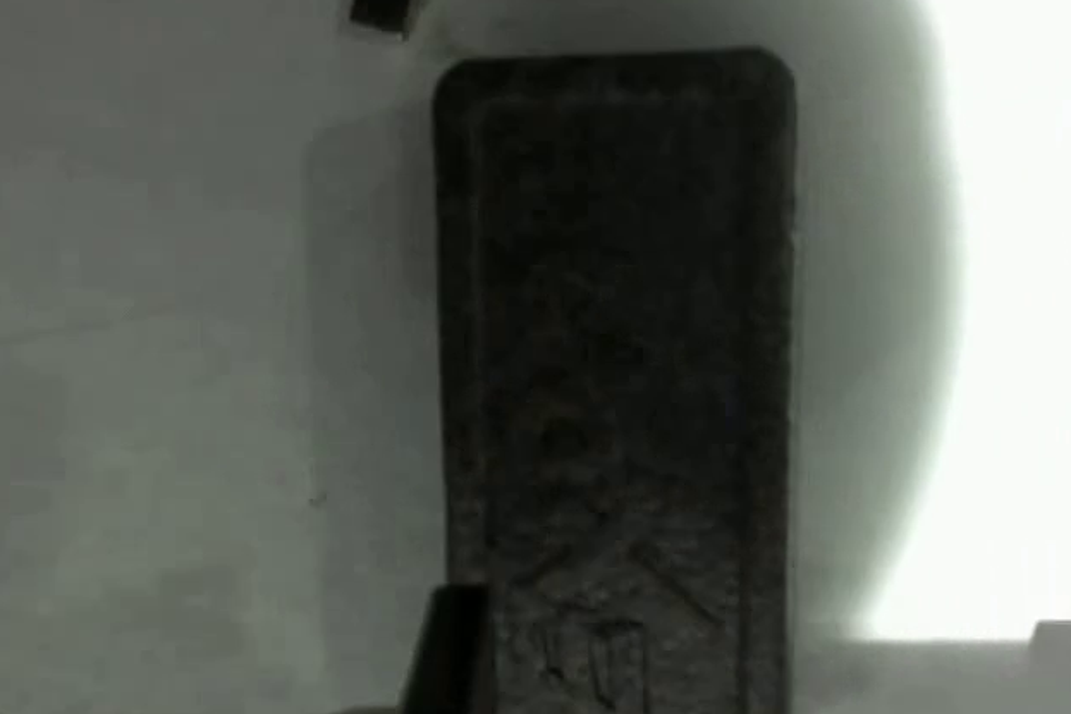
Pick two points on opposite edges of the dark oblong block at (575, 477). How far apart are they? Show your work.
Physical span ≈ 4.9 cm
Edge pixels: (444, 477), (788, 477)
Span in pixels = 788 - 444 = 344 px
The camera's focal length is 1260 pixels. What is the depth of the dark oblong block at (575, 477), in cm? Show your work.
Depth = focal length × physical span / span in pixels = 1260 × 4.9 / 344 = 17.9 cm
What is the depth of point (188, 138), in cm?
21.1
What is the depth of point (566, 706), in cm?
18.5
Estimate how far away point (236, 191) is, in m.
0.211
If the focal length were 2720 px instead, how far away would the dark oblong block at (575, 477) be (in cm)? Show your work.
Depth = focal length × physical span / span in pixels = 2720 × 4.9 / 344 = 38.7 cm
